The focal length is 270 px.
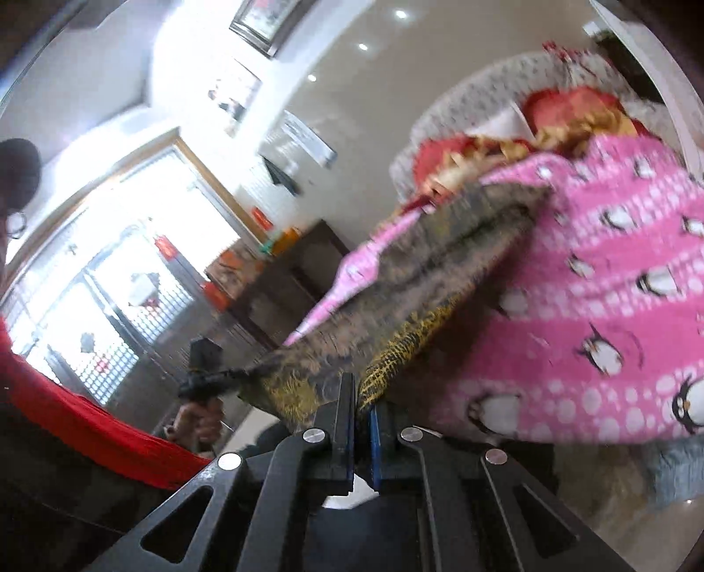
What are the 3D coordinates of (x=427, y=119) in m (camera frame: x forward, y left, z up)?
(1.023, -0.349, 0.923)

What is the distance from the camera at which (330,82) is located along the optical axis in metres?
1.281

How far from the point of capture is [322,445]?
74 mm

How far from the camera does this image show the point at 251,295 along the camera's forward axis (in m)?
1.905

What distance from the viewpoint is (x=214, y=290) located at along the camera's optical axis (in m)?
2.288

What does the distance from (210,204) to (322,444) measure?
123.87 inches

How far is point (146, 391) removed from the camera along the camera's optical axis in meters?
1.864

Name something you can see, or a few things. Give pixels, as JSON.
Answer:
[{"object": "garment", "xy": [440, 246]}]

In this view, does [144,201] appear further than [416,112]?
Yes

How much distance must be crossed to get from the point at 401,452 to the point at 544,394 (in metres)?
0.178

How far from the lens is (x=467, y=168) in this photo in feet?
1.885

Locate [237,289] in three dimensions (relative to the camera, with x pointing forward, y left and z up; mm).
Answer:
(2266, 1036, 204)

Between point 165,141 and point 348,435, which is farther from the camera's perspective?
point 165,141

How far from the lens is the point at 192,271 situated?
7.597 feet

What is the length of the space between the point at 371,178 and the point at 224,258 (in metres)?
1.473

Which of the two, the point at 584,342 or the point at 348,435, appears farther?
the point at 584,342

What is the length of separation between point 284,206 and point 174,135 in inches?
73.89

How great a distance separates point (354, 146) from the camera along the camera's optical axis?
158.1cm
